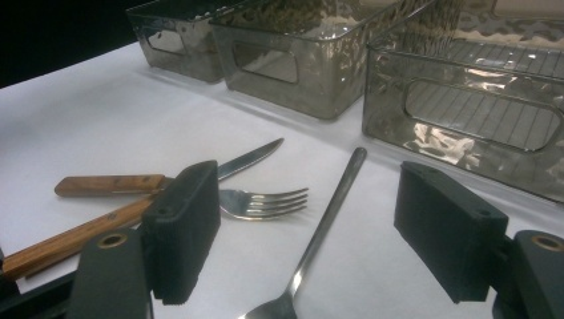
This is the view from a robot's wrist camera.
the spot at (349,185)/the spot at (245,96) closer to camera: The spot at (349,185)
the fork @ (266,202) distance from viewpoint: 0.205 metres
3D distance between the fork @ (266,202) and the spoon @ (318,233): 0.044 metres
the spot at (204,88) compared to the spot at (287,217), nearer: The spot at (287,217)
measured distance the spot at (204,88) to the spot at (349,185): 0.230 metres
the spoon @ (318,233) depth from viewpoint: 0.182 metres
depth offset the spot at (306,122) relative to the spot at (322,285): 0.118 metres
